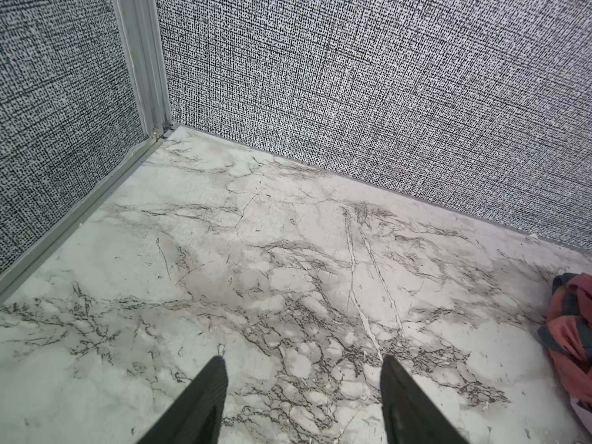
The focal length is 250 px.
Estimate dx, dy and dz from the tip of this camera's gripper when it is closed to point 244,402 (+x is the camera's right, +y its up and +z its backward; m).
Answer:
(-0.049, -0.104, -0.135)

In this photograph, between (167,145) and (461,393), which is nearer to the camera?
(461,393)

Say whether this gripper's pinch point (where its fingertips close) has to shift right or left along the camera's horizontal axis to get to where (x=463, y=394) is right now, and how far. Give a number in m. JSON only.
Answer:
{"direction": "right", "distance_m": 0.191}

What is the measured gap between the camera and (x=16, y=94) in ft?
0.908

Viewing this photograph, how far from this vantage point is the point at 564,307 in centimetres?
33.6

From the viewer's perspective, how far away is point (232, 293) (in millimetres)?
292

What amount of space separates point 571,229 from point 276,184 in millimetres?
665

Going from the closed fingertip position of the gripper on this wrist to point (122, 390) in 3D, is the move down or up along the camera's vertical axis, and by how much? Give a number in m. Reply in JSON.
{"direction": "down", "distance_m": 0.084}

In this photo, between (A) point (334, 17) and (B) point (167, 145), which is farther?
(B) point (167, 145)

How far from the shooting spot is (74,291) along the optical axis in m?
0.256

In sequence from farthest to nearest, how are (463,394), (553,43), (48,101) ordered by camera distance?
1. (553,43)
2. (48,101)
3. (463,394)

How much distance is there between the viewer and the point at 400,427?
74 mm

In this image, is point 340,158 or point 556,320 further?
point 340,158

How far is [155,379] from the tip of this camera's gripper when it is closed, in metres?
0.202

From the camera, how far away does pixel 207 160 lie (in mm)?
432

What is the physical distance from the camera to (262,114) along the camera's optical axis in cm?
48.1

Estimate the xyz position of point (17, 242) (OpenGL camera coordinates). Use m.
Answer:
(-0.341, -0.023, -0.308)

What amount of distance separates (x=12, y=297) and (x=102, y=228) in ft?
0.314

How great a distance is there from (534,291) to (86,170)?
74.6 cm

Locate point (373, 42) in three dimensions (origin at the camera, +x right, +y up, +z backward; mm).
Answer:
(119, 259, -385)

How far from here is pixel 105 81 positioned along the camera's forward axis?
1.251ft

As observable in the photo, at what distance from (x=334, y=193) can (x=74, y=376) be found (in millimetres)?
394

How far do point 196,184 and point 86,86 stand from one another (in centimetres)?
18.7

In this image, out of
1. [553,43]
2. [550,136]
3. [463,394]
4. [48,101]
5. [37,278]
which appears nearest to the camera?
[37,278]

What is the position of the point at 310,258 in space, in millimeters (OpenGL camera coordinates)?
(21, -49, -350)

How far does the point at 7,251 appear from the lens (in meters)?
0.300

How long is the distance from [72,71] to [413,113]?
20.11 inches
